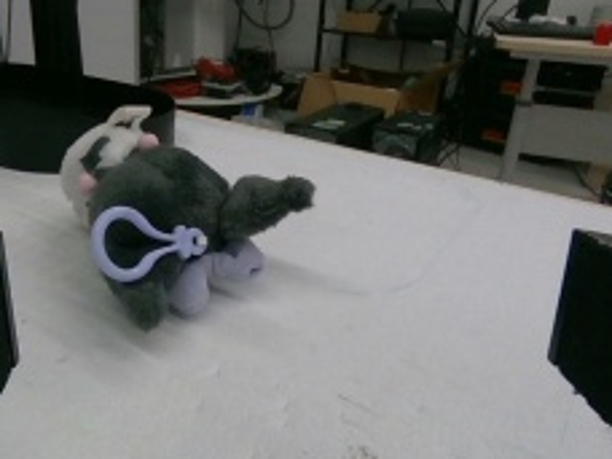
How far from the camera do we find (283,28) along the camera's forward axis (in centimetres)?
336.5

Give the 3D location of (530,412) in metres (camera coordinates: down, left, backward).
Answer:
(0.061, -0.073, -0.205)

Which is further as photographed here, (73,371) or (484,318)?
(484,318)

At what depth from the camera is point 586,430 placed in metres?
0.200

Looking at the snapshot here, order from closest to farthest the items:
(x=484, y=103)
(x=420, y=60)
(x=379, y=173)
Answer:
1. (x=379, y=173)
2. (x=484, y=103)
3. (x=420, y=60)

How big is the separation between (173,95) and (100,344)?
2764mm

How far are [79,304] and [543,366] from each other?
0.597 feet

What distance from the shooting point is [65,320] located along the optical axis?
22.2cm

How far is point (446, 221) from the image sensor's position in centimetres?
35.2

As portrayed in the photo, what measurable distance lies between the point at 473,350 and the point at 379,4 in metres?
3.268

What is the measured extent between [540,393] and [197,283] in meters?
0.130

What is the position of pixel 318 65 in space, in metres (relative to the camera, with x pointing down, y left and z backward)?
(-0.898, -0.055, -3.247)

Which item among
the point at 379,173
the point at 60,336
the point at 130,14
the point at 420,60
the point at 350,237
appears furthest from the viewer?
the point at 420,60

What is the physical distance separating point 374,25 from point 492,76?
25.77 inches

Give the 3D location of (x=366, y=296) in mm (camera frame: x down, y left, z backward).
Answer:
(30, -25, -264)

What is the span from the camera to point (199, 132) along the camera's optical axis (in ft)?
1.585

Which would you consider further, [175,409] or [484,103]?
[484,103]

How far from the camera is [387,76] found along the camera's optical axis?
282.6 centimetres

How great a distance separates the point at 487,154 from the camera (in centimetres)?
281.6

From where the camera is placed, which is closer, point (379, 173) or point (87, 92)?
point (379, 173)

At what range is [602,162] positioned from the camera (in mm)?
1788

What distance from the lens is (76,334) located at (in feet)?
0.706

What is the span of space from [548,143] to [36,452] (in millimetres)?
1831
